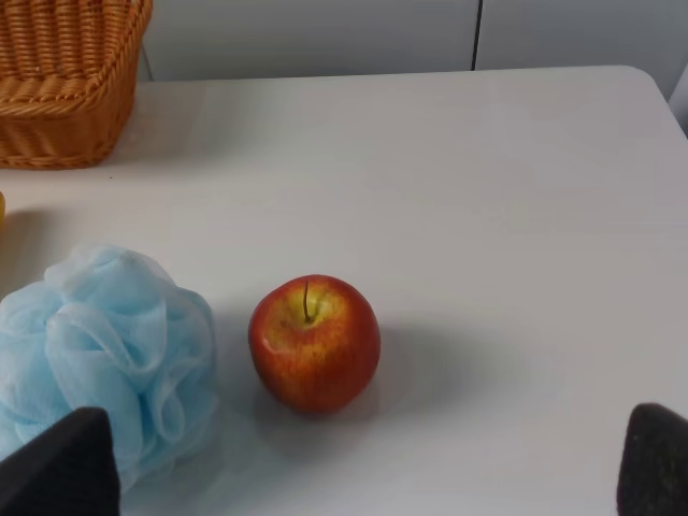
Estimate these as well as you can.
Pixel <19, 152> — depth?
549 millimeters.
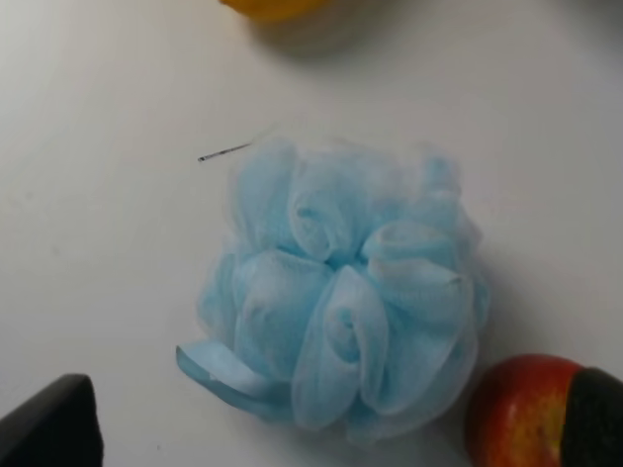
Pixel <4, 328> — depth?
345 millimeters.
